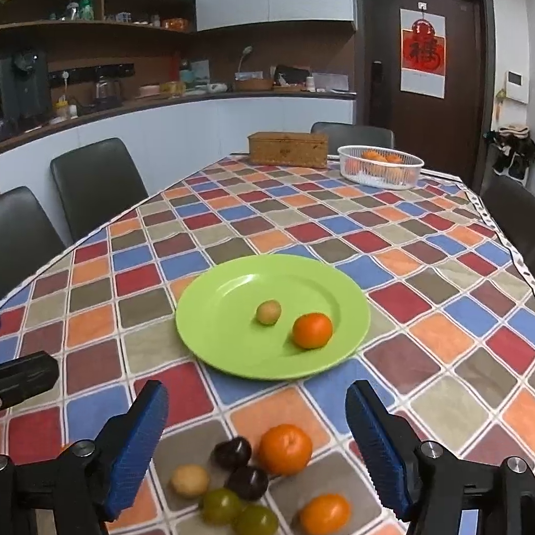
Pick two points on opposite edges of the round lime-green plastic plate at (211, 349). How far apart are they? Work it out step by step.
Real size ≈ 21.9 cm
Opposite edges: (174, 317), (371, 317)
Size in pixels = 371 − 174 = 197 px
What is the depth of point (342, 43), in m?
1.588
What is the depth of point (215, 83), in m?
2.015
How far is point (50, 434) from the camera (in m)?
0.244
